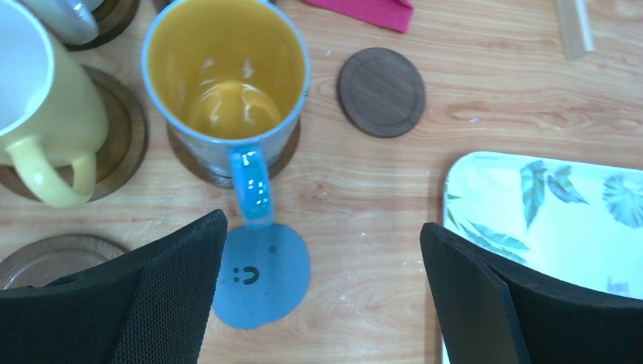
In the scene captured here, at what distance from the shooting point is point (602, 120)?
0.38 m

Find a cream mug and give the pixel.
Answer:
[30,96]

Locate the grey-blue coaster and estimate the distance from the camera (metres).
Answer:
(262, 277), 0.276 metres

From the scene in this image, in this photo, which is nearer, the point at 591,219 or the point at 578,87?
the point at 591,219

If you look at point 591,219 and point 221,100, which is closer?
point 221,100

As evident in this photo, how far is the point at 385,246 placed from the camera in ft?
1.00

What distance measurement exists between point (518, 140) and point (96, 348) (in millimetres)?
392

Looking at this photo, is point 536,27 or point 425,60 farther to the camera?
point 536,27

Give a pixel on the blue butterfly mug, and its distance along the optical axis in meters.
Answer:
(227, 88), 0.273 meters

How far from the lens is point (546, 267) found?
0.33 meters

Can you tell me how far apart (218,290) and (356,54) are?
24.5 cm

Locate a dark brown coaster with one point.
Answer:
(191, 161)

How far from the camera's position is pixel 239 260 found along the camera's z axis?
0.28 m

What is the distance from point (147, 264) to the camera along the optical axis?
88 mm

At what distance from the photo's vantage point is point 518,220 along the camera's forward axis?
33.3 cm

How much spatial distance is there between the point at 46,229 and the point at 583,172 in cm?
50.3

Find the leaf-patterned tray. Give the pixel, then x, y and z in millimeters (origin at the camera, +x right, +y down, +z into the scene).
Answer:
[532, 227], at (216, 47, 335)

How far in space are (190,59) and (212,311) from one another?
0.620 feet

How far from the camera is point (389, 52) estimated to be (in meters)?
0.33

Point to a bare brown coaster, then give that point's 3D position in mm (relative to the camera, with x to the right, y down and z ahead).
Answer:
(381, 92), at (57, -86, 319)

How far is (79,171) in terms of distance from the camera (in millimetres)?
223

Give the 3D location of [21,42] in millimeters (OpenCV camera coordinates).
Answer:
(-167, -78, 186)

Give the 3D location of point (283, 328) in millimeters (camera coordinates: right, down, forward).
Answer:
(-32, 122, 276)
